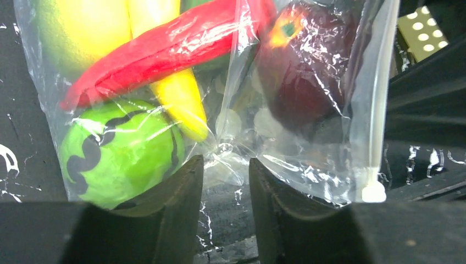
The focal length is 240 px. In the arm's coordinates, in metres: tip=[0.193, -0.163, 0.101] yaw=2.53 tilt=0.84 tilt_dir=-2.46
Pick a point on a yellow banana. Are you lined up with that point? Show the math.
Yellow banana: pixel (175, 90)
Where the gripper would land if lowered straight down: (200, 145)
Error right in the picture ≈ -0.029 m
Error up in the picture ≈ 0.045 m
Picture right, in the arm's axes = (cos(yaw), sin(yaw)) = (cos(2.53), sin(2.53)) = (-0.819, 0.574)
Picture up, in the arm's axes = (-sin(yaw), cos(yaw)) = (-0.574, -0.819)
Move = error right × picture right + error up × picture up = -0.029 × (-0.819, 0.574) + 0.045 × (-0.574, -0.819) = (-0.002, -0.054) m
New position = tip + move = (0.193, -0.163) + (-0.002, -0.054) = (0.191, -0.217) m
Length of the move = √((-0.002)² + (-0.054)²) = 0.054 m
Lined up (within 0.02 m)? 0.054 ≥ 0.02, so no
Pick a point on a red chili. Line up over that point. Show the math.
Red chili: pixel (188, 41)
Where the gripper would land if lowered straight down: (200, 145)
Error right in the picture ≈ -0.023 m
Error up in the picture ≈ 0.072 m
Picture right, in the arm's axes = (cos(yaw), sin(yaw)) = (cos(2.53), sin(2.53)) = (-0.819, 0.574)
Picture up, in the arm's axes = (-sin(yaw), cos(yaw)) = (-0.574, -0.819)
Move = error right × picture right + error up × picture up = -0.023 × (-0.819, 0.574) + 0.072 × (-0.574, -0.819) = (-0.022, -0.072) m
New position = tip + move = (0.193, -0.163) + (-0.022, -0.072) = (0.171, -0.235) m
Length of the move = √((-0.022)² + (-0.072)²) = 0.075 m
Already lined up (within 0.02 m)? 0.075 ≥ 0.02, so no
